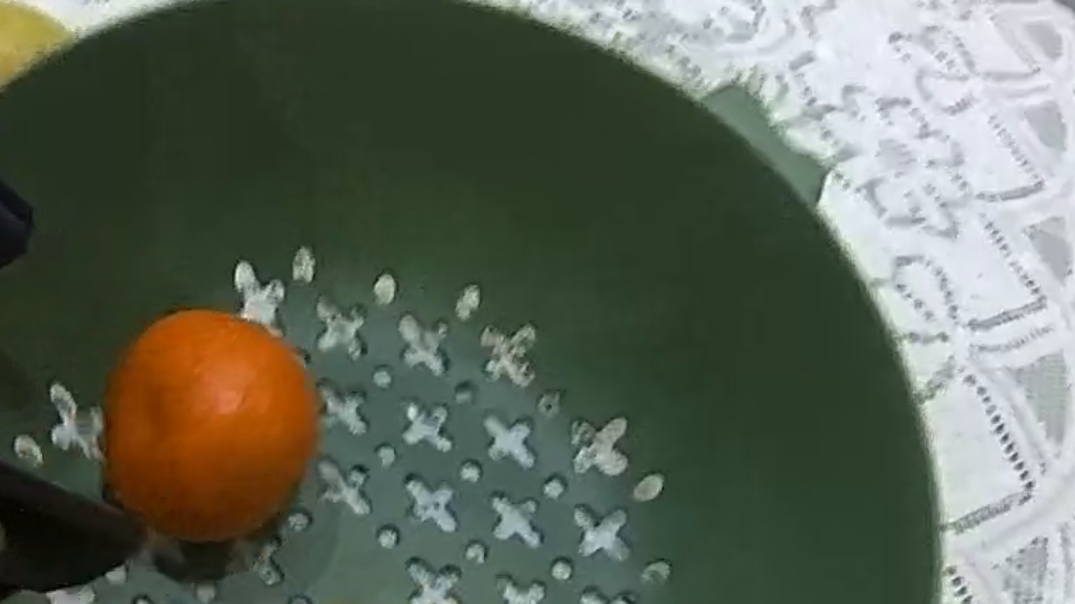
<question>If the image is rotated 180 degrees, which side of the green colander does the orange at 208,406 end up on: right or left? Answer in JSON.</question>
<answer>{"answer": "right"}</answer>
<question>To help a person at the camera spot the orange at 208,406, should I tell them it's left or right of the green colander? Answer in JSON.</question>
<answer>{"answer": "left"}</answer>
